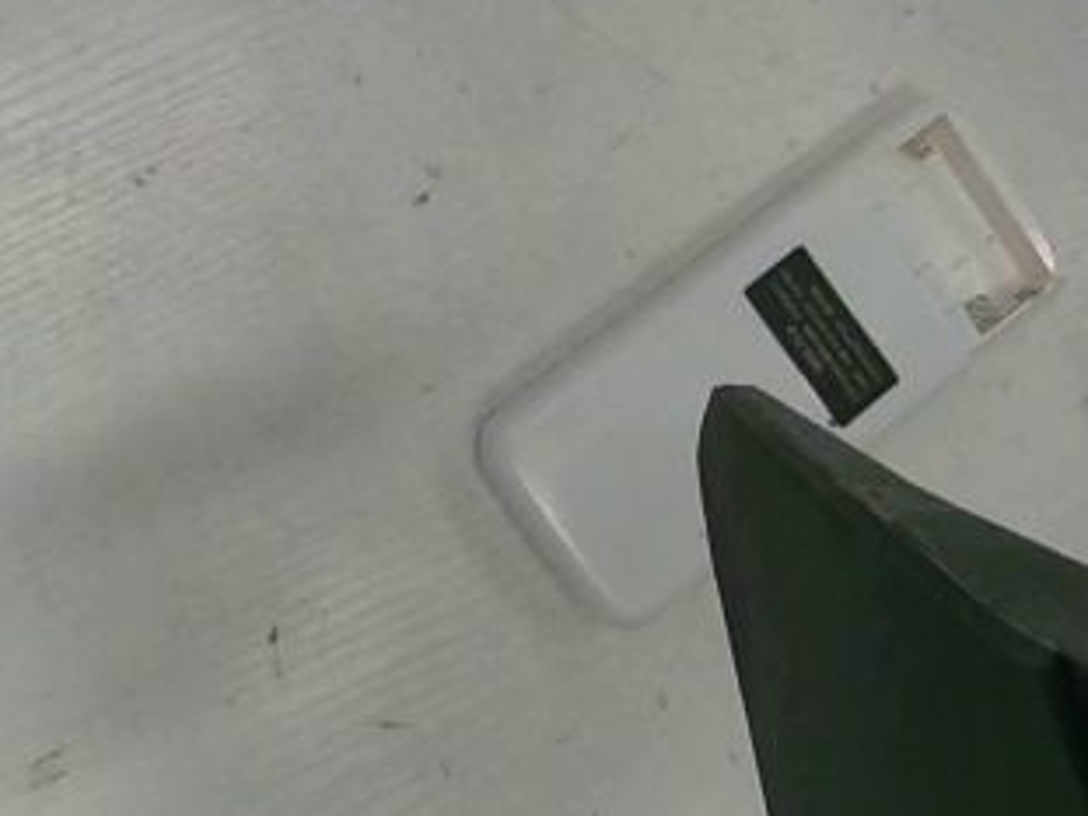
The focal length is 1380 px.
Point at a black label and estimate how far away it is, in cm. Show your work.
Pixel: (813, 334)
Edges: (772, 267), (870, 404)
Apparent size = sqrt((870 - 772)^2 + (404 - 267)^2) = 168 px
Actual size ≈ 3.6 cm
Distance = focal length * actual size / apparent size = 1380 * 3.6 / 168 = 29.6 cm
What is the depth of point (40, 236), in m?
0.285
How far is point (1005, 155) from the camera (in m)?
0.318
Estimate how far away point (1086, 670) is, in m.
0.073
